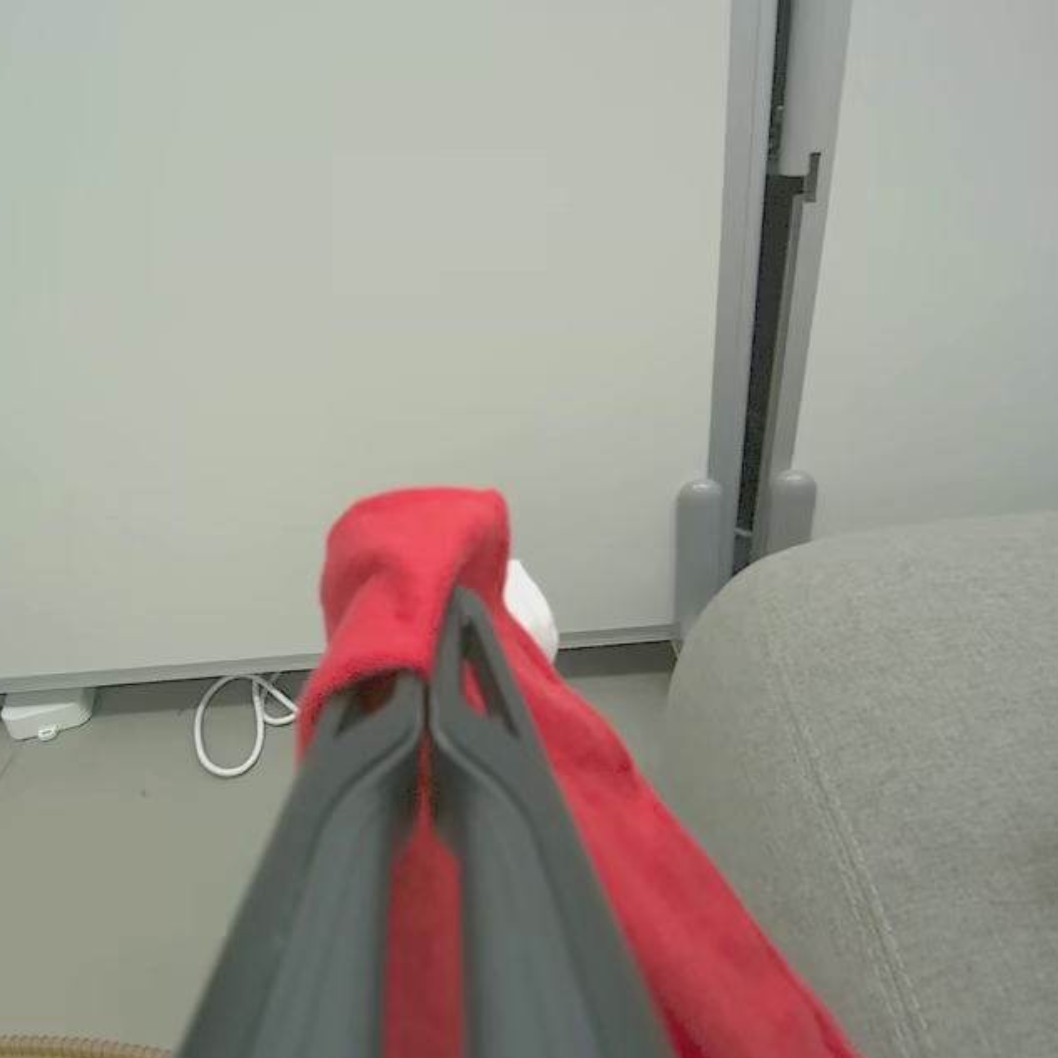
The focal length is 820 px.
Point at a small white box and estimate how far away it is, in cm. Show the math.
Position in the image: (42, 714)
Endpoints: (2, 718), (92, 711)
Size in pixels = √((92 − 2)² + (718 − 711)²) = 90 px
Actual size ≈ 9.9 cm
Distance from the camera = focal length × actual size / size in pixels = 820 × 9.9 / 90 = 90.2 cm
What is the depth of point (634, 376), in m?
0.676
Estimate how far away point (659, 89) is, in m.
0.559
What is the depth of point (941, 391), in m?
0.671
